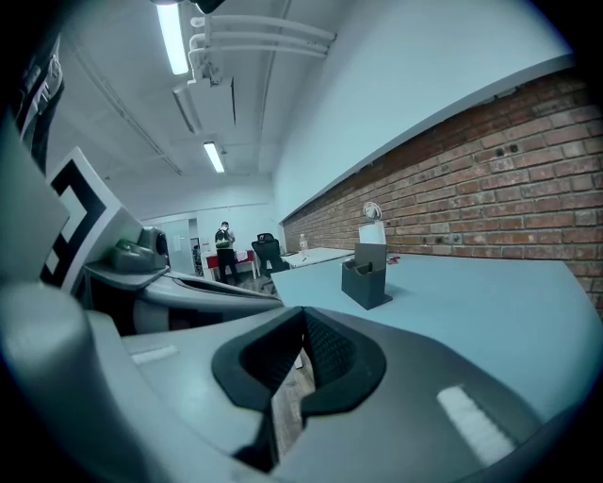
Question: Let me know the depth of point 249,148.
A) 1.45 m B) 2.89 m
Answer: B

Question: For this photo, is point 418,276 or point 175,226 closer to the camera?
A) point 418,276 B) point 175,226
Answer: A

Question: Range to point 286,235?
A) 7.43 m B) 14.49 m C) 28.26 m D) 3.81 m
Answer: D

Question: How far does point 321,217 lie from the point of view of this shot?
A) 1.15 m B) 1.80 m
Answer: B

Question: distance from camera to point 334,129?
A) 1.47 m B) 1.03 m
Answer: B

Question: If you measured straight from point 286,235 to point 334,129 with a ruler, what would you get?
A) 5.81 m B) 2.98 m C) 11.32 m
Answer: B

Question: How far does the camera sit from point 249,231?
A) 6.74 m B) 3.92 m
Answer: B

